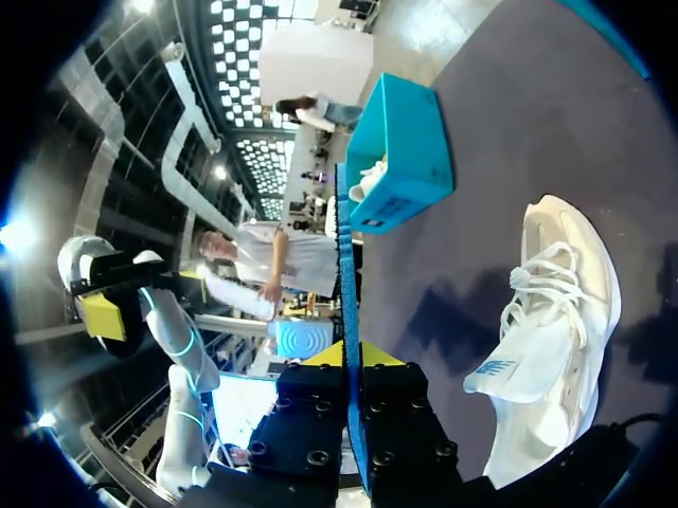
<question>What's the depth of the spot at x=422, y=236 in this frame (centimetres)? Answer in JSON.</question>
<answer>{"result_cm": 48.0}</answer>
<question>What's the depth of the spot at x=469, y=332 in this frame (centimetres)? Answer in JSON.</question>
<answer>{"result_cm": 30.6}</answer>
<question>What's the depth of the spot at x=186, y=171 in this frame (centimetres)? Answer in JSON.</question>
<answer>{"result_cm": 459.5}</answer>
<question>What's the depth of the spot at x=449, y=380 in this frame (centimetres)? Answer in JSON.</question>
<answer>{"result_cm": 32.8}</answer>
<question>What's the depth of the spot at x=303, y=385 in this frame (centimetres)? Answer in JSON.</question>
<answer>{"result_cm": 6.4}</answer>
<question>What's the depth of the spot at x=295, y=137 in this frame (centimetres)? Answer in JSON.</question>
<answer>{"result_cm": 606.6}</answer>
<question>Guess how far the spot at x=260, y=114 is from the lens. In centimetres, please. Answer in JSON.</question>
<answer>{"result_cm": 507.7}</answer>
